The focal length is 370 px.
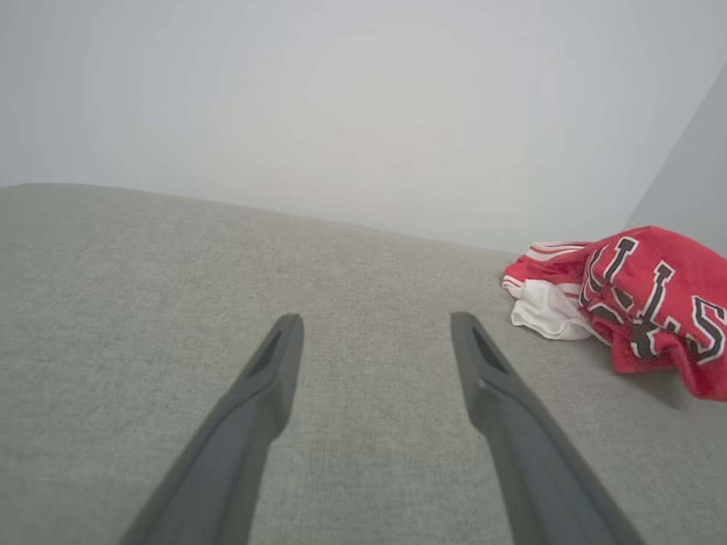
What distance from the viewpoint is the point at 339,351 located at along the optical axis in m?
0.246

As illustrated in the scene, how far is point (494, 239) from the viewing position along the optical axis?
0.709 m

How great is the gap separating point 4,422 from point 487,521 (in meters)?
0.234

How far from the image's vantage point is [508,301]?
1.104 ft

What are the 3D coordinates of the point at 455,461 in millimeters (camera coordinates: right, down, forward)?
(49, 101, 199)

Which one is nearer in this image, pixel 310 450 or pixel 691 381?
pixel 310 450

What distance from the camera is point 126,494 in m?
0.163

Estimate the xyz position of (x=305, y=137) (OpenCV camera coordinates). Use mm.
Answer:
(-90, -211, 579)

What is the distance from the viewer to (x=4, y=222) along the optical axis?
1.034 ft

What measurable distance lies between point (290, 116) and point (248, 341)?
425mm

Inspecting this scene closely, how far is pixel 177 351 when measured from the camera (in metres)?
0.226

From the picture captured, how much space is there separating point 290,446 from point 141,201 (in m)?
0.317

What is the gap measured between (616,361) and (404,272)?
0.611ft

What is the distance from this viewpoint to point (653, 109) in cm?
58.0

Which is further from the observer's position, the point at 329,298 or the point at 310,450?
the point at 329,298

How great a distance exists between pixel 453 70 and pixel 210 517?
600 millimetres

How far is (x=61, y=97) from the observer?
0.519 meters

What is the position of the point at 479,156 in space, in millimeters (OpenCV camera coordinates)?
(194, -196, 614)

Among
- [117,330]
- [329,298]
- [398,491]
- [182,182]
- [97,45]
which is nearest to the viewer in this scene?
[398,491]

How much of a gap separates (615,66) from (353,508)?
2.254 feet

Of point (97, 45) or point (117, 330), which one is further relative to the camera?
point (97, 45)

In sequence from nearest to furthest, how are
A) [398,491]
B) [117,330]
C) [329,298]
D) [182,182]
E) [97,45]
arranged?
[398,491] < [117,330] < [329,298] < [97,45] < [182,182]

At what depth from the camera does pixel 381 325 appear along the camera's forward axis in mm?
275
